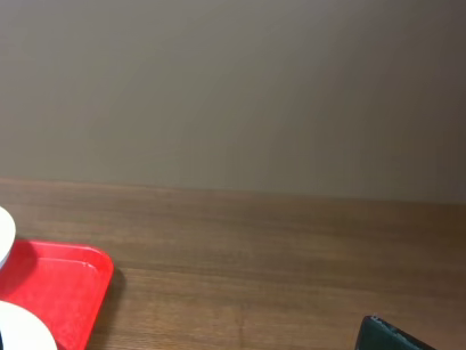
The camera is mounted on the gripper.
The lateral correction needed for the tray seen at (54, 276) is to the left.
The tray seen at (54, 276) sits 39.3 centimetres from the camera.
